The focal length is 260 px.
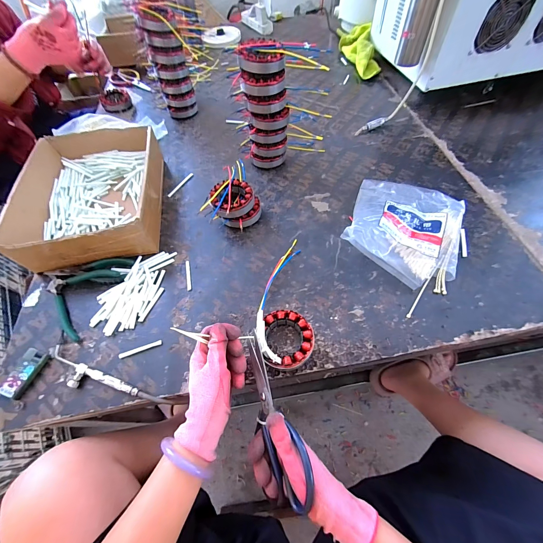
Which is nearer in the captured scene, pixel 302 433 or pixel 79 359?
pixel 79 359

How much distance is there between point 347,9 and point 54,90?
108.0cm

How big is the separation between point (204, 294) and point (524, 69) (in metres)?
1.008

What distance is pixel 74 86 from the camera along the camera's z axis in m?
1.193

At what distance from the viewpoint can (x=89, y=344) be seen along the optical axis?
41.6 cm

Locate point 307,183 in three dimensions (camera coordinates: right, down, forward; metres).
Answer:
(0.083, -0.203, 0.600)

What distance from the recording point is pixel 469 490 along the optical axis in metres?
0.380

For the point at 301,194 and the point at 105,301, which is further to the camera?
the point at 301,194

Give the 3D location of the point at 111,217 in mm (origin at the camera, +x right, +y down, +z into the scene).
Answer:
(-337, -115, 546)

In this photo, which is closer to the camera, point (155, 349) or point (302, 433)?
point (155, 349)

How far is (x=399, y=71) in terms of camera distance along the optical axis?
815 mm

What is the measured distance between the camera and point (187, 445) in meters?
0.283

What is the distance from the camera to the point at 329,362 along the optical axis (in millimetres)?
387

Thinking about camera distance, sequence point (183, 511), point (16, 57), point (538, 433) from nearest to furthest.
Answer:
point (183, 511) < point (16, 57) < point (538, 433)

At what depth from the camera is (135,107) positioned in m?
0.805

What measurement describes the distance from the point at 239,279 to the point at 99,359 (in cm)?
25.2

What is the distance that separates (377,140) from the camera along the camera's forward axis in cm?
67.0

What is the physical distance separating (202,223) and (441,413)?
618 millimetres

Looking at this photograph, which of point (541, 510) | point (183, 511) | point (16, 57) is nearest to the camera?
point (183, 511)

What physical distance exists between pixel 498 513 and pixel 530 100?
1015 mm

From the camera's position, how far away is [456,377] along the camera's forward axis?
866 mm

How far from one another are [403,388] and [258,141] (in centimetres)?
69.7

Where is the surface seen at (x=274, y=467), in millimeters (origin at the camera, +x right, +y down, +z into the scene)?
(4, 237, 314)
